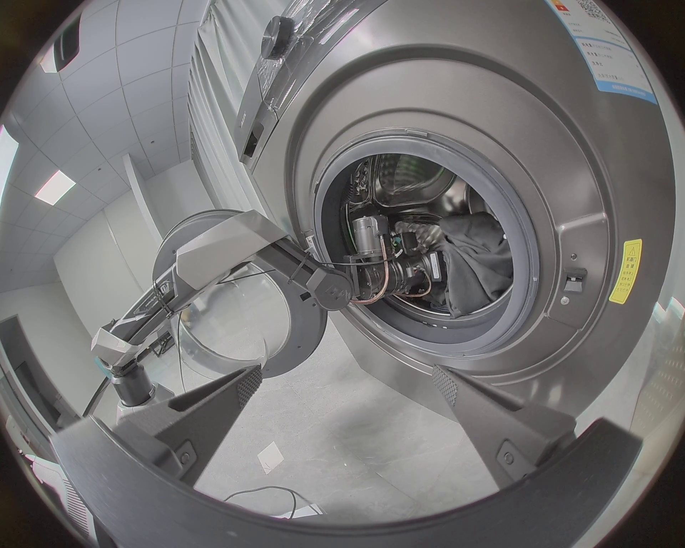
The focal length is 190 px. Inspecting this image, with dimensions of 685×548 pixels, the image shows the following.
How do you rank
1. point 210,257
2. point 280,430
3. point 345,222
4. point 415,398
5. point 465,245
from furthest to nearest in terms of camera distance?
point 280,430 → point 415,398 → point 345,222 → point 465,245 → point 210,257

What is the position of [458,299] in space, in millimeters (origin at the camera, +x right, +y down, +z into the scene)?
(194, 43, 280)

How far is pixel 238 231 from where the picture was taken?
0.687ft

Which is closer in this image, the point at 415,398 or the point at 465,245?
the point at 465,245

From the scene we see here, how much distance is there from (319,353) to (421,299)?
2.103 ft

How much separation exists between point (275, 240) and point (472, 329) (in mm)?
311

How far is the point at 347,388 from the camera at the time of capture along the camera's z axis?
610 mm

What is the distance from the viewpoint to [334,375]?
0.69 m

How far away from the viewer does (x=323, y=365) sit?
0.76 meters

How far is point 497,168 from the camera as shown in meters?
0.10

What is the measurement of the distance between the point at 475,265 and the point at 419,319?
14.8cm

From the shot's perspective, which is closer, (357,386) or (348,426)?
(348,426)

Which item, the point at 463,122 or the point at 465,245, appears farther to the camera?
the point at 465,245

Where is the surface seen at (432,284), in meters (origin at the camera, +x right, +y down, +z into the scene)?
(0.172, 0.020, 0.333)

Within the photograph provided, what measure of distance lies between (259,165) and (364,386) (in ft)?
2.36

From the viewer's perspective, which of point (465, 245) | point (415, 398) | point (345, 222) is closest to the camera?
point (465, 245)

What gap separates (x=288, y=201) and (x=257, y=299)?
215 mm

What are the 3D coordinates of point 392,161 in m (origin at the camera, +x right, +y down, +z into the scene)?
(0.135, -0.305, 0.445)

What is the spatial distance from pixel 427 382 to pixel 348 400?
1.137 ft

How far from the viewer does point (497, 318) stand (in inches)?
7.66

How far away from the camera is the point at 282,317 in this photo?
0.40 m

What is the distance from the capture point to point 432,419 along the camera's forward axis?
393 mm

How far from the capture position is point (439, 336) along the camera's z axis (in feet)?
0.92
